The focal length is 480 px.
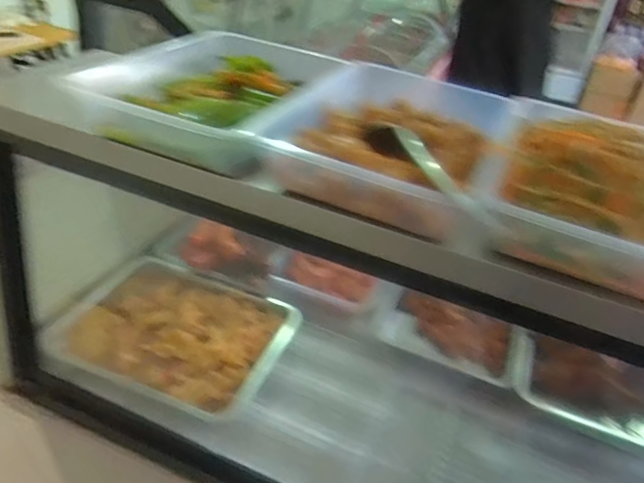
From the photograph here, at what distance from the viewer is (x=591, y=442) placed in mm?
816

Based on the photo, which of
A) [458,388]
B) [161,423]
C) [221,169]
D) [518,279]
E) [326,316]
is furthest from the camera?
[326,316]

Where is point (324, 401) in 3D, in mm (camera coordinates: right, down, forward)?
(6, 292, 881)

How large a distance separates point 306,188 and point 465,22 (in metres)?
1.352

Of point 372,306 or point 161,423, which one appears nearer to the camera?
point 161,423

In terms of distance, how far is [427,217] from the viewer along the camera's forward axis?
44.9 centimetres

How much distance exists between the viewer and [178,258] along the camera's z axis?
3.448 feet

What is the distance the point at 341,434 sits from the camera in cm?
83.5

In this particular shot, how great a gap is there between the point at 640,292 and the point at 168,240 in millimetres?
884

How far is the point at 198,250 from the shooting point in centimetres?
104.7

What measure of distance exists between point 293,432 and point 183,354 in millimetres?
250

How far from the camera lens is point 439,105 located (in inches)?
27.01

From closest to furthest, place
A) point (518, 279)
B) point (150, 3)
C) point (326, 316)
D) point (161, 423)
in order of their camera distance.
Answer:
point (518, 279), point (161, 423), point (326, 316), point (150, 3)

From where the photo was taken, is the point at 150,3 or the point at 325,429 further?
the point at 150,3

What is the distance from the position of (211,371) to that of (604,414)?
2.385ft

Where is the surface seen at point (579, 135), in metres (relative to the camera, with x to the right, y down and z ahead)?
(0.271, -0.112, 0.491)

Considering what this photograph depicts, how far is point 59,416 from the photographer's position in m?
0.857

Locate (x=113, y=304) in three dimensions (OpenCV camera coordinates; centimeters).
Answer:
(-41.0, 12.5, 99.1)

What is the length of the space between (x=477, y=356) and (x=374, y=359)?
21.9 cm

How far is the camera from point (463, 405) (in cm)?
87.7

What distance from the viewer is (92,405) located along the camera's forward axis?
843 millimetres

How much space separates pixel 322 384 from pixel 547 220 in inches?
24.28
